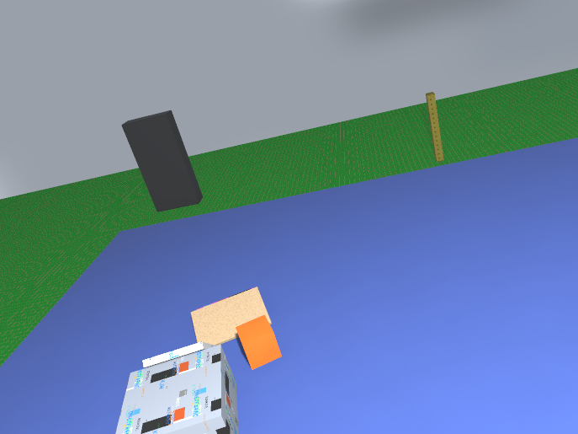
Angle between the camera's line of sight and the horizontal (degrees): 24
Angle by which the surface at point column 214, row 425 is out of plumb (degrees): 0
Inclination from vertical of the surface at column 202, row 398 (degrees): 90
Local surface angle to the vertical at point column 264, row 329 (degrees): 89
